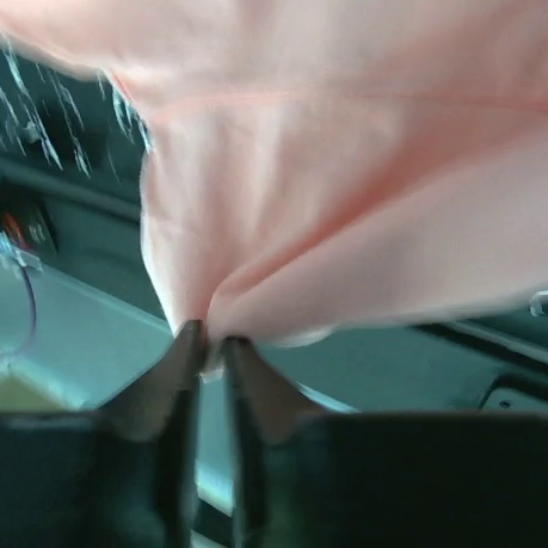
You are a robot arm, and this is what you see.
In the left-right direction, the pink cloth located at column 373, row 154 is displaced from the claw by 3 in to the right.
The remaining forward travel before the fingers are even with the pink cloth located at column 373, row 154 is 4 in.
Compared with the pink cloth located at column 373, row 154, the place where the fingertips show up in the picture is lower.
